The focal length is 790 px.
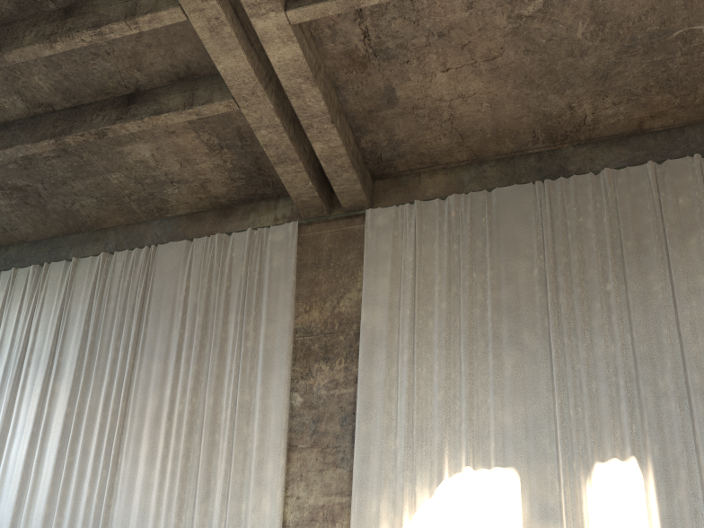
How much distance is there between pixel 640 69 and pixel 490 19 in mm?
2151

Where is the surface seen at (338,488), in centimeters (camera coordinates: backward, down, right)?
(-996, 289, -17)

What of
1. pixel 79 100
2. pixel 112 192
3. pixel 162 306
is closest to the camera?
pixel 79 100

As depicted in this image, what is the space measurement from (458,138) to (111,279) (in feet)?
19.4

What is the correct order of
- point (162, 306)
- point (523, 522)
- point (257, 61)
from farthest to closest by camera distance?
point (162, 306)
point (257, 61)
point (523, 522)

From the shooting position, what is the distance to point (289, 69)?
10255 mm

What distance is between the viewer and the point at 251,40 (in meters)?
10.4

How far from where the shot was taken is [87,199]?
43.8 feet

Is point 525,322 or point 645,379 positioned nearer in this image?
point 645,379

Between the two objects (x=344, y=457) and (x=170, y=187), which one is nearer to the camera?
(x=344, y=457)

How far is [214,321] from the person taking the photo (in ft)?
39.2

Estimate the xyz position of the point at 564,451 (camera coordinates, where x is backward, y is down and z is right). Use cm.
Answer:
(-916, 221, 253)

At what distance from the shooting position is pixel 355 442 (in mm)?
10106

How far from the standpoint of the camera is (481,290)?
10.8m

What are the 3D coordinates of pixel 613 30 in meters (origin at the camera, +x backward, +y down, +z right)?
(-10.28, -2.80, 3.19)

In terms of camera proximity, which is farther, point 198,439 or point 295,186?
point 295,186

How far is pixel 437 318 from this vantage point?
1073cm

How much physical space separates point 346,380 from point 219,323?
225 cm

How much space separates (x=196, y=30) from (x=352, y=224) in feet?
12.3

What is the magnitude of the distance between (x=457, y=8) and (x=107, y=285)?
270 inches

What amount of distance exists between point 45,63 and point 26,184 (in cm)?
272

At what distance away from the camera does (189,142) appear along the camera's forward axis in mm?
12161

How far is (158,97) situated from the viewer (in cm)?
1118
